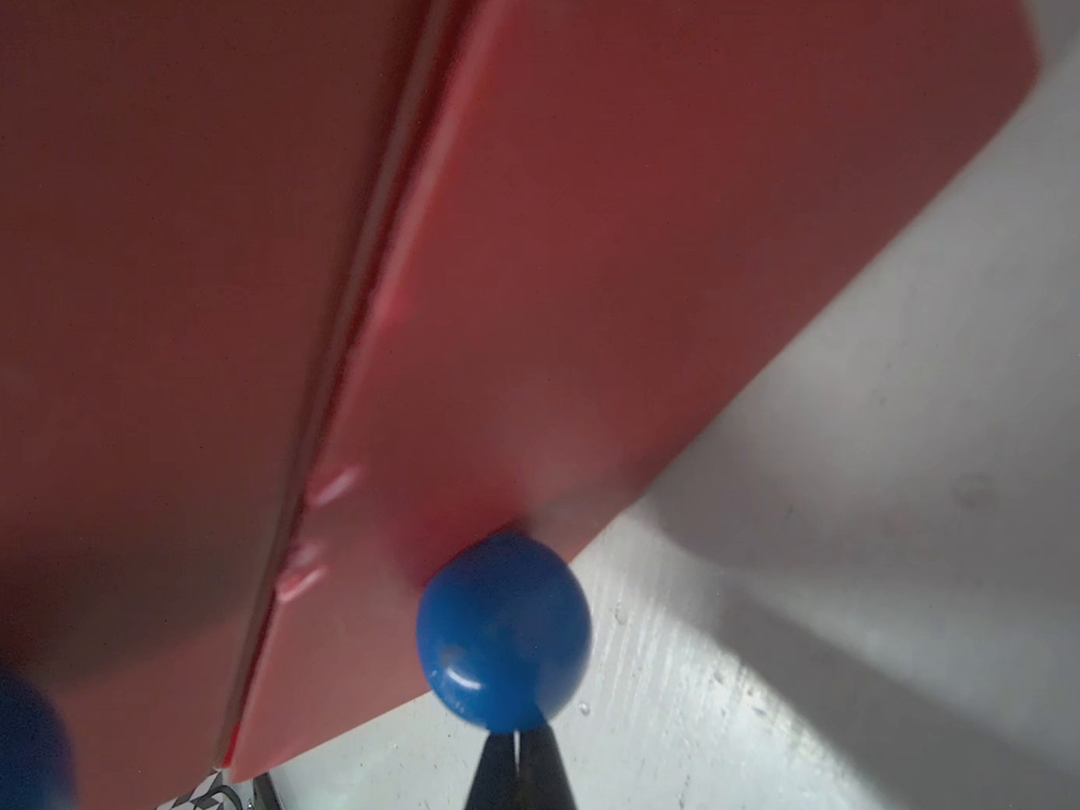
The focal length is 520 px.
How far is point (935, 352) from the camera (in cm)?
6.8
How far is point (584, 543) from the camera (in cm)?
12.1
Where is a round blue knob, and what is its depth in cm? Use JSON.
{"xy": [507, 639], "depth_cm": 8.2}
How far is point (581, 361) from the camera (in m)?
0.06
